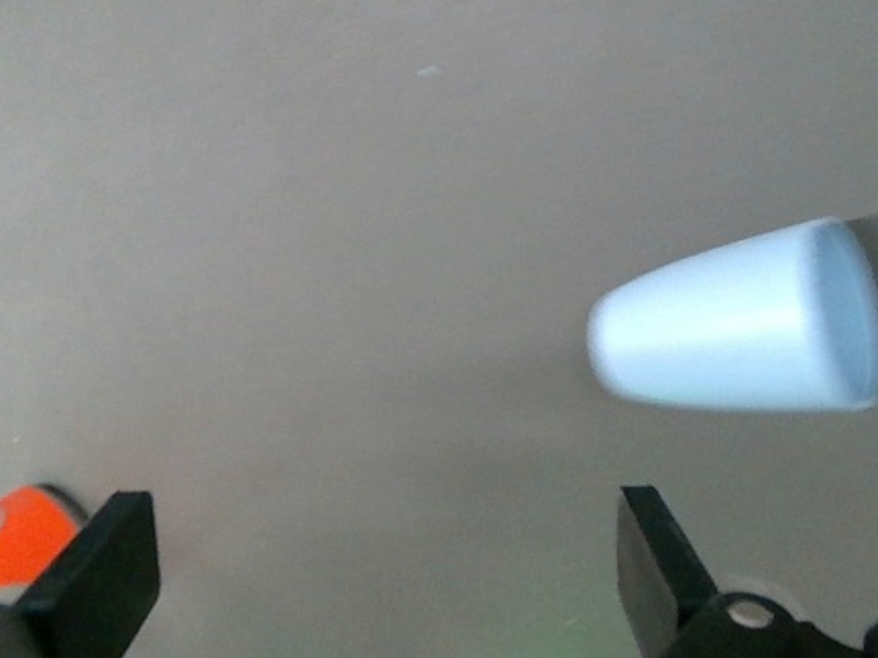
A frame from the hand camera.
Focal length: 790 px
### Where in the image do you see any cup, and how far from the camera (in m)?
742,320, 0.311 metres

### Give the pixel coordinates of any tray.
I'd need a view that shows the tray, and this one doesn't.

